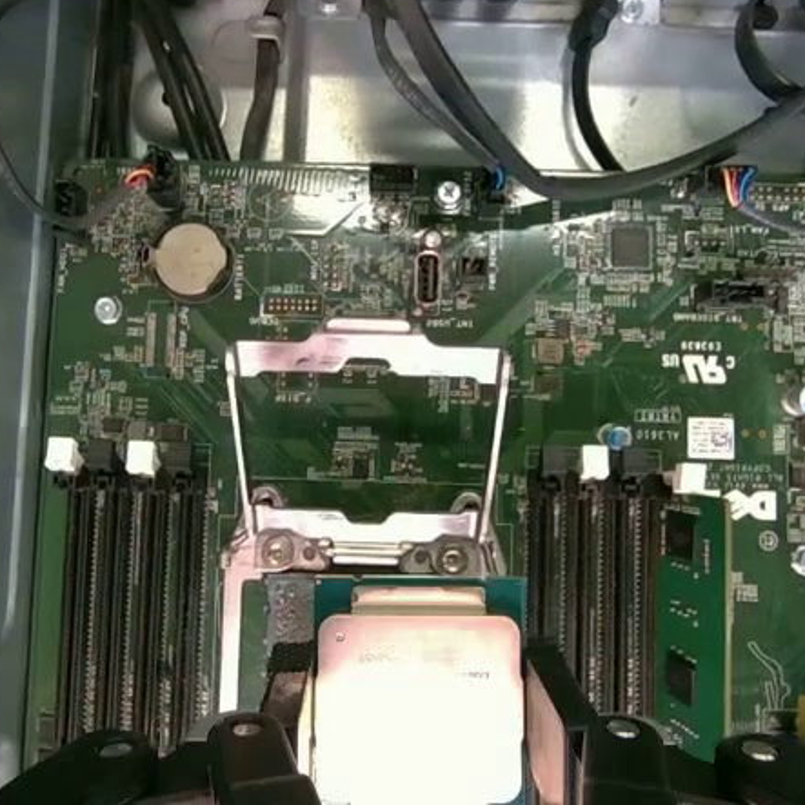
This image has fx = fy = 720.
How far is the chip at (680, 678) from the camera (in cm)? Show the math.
True size ≈ 1.1 cm
Endpoints: (680, 655), (680, 702)
Size in the image = 702 − 655 = 47 px
Distance = focal length × true size ÷ size in the image = 720 × 1.1 ÷ 47 = 16.9 cm
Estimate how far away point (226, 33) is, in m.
0.226
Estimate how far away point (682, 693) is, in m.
0.174
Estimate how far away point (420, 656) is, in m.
0.148
